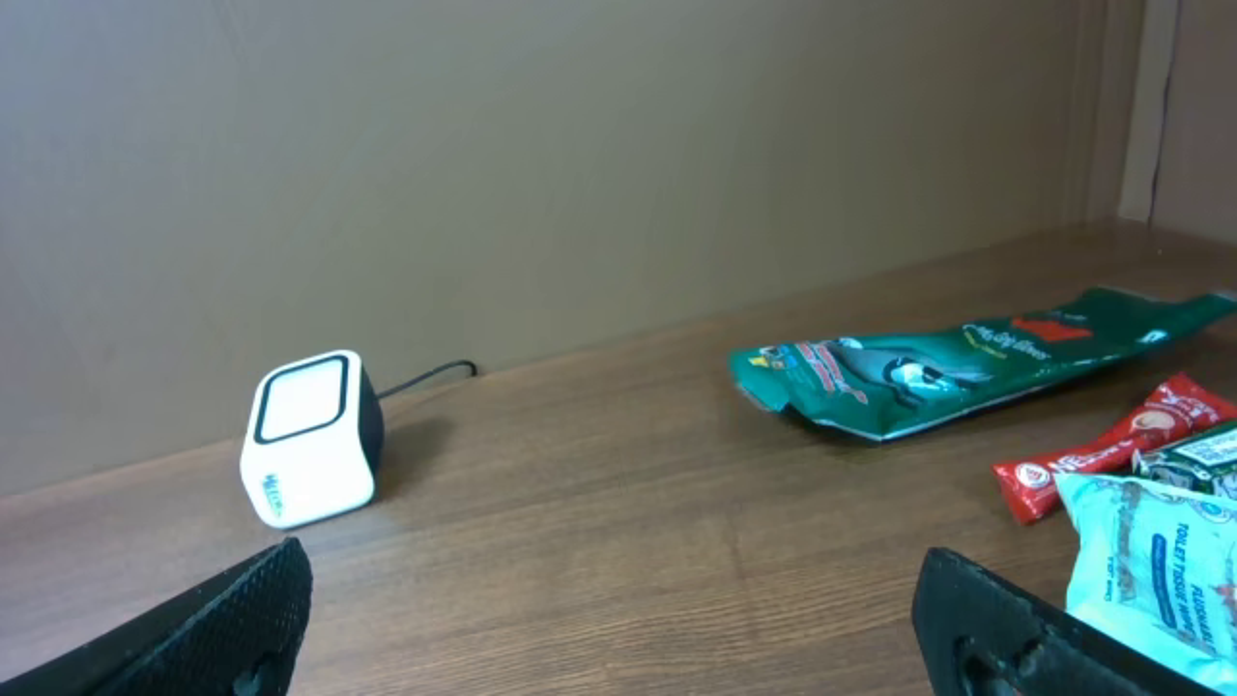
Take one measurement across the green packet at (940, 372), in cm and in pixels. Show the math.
Actual size ≈ 27.8 cm
Edge pixels: (756, 405), (1206, 325)
Size in the image = √((1206 - 756)² + (405 - 325)²) = 457 px
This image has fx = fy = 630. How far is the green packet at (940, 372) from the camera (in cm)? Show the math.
Depth = focal length × actual size / size in the image = 630 × 27.8 / 457 = 38.3 cm
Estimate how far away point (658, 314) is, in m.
0.638
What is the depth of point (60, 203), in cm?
54.5
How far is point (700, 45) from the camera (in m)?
0.537
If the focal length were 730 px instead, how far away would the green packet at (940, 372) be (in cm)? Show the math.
Depth = focal length × actual size / size in the image = 730 × 27.8 / 457 = 44.4 cm
